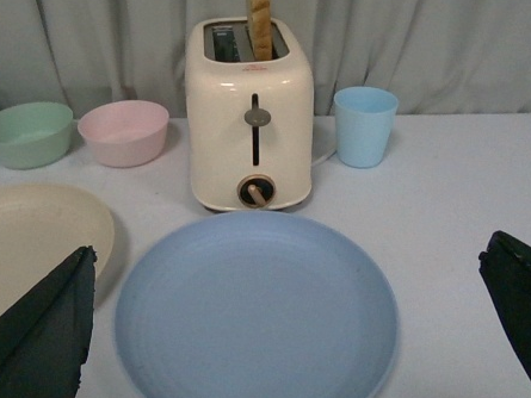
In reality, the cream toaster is 12.5 cm wide.
